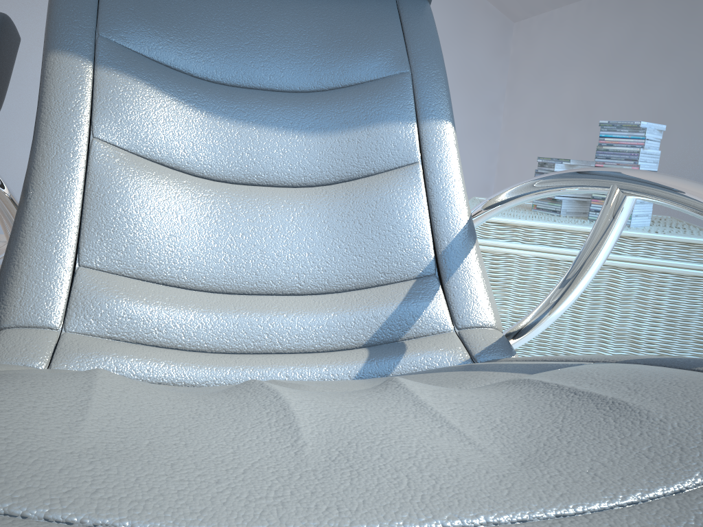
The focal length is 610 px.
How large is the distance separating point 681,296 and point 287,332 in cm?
119

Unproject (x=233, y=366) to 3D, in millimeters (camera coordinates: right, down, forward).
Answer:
(-152, 132, 786)

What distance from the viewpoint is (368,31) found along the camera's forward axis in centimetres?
116

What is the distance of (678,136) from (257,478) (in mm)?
2695

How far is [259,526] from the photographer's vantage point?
0.25 m

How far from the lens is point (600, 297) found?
164 centimetres

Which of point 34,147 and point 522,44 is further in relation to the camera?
point 522,44

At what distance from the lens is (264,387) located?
0.44 meters

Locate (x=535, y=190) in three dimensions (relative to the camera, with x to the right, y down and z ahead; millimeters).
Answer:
(265, -105, 874)

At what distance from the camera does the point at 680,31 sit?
252 cm

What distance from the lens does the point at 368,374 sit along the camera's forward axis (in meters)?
0.82

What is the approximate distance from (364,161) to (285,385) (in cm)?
49

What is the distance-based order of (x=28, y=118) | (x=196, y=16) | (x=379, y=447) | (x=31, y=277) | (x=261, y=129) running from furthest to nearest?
(x=28, y=118) → (x=196, y=16) → (x=261, y=129) → (x=31, y=277) → (x=379, y=447)

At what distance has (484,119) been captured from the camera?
390cm

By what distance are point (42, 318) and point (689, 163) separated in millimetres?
2476

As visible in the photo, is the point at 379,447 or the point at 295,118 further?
the point at 295,118

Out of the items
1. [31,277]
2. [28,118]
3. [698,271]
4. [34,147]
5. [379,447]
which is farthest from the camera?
[28,118]

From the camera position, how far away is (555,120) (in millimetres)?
3354

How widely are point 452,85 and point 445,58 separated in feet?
0.55

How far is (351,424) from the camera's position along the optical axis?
14.6 inches

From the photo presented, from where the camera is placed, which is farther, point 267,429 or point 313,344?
point 313,344

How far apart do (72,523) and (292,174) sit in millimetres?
807

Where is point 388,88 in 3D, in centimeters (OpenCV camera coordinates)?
(7, -31, 108)
